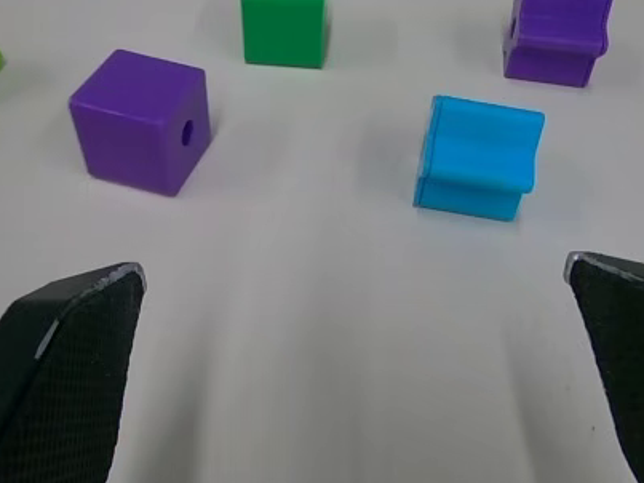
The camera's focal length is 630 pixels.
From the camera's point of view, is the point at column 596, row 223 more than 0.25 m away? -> nope
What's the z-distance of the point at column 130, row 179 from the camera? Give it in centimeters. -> 18.9 cm
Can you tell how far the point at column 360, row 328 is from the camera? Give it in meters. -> 0.161 m
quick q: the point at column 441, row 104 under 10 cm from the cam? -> nope
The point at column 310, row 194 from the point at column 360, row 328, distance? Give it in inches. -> 2.1 in
